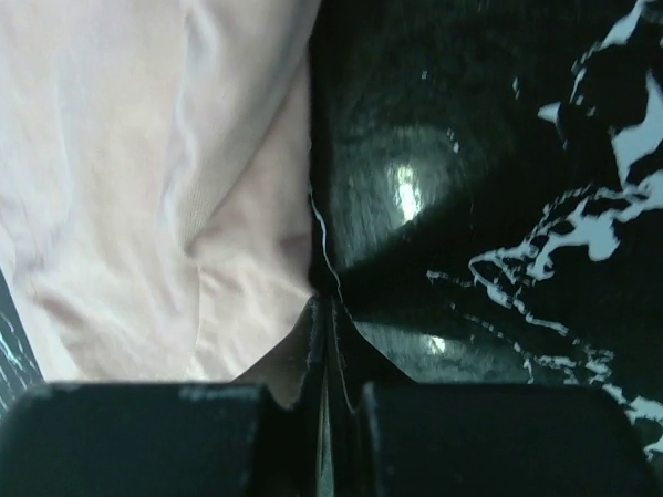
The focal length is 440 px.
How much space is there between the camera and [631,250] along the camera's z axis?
0.098 metres

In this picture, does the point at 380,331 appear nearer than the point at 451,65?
No

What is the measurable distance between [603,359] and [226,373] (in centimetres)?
14.0

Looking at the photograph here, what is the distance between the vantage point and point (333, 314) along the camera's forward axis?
128mm

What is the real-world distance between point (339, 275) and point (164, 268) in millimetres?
82

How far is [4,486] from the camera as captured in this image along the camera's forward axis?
29 mm

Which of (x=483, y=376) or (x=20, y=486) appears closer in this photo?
(x=20, y=486)

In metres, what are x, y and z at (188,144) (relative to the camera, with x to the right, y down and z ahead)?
(-0.045, -0.033, 0.137)

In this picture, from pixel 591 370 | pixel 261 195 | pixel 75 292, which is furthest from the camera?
pixel 75 292

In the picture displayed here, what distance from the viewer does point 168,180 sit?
15.1 cm

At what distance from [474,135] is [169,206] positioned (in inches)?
4.06

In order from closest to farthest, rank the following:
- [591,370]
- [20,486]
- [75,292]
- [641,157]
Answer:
[20,486] → [641,157] → [591,370] → [75,292]

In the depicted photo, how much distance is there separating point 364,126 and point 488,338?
2.76 inches

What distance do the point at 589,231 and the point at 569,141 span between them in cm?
2.2

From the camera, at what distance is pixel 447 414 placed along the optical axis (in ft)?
0.107

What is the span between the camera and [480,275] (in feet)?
0.391

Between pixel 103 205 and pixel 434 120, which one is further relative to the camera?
pixel 103 205

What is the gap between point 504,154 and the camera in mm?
104

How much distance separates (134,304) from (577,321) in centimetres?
18.5

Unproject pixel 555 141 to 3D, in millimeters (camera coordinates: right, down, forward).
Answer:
(50, -24, 97)

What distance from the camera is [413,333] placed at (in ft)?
0.456

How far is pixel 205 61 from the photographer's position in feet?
0.402

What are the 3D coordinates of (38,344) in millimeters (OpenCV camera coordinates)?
(-206, 68, 300)
